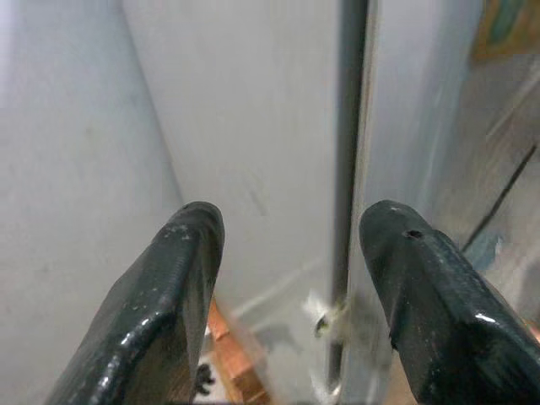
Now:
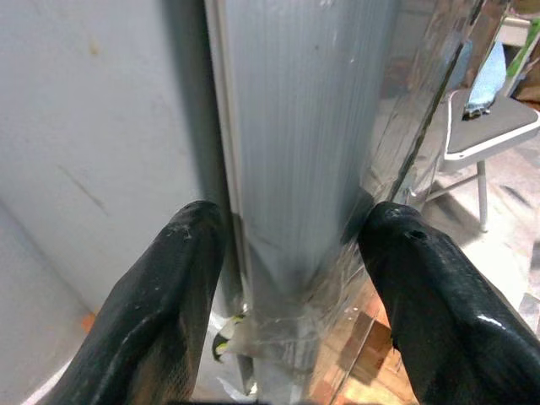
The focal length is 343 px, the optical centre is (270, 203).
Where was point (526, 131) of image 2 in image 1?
out of view
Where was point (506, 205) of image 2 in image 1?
out of view
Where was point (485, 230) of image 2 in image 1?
out of view
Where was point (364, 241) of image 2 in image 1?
on the gripper
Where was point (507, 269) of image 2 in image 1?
out of view
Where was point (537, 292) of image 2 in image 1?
out of view
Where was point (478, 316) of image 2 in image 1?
on the gripper
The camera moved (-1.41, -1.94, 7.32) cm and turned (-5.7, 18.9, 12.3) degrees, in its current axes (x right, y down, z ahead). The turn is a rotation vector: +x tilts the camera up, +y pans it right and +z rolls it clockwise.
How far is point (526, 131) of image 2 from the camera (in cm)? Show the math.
In image 1: out of view, so can't triangulate
Estimated depth ≈ 78.0 cm
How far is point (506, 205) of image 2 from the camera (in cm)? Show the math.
In image 1: out of view, so can't triangulate
Estimated depth ≈ 115.4 cm
